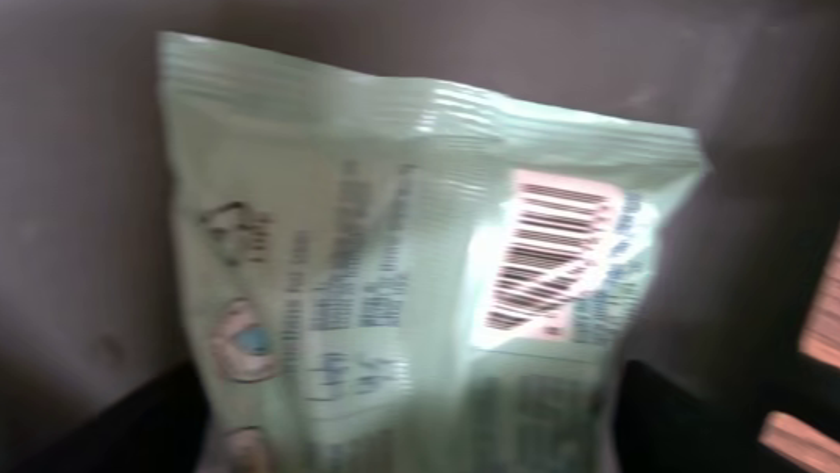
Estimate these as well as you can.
What is the separation between the fingertips and the green packet at pixel 418,216? A rough figure will do. Tell me briefly. -> Around 4 centimetres, I'd say.
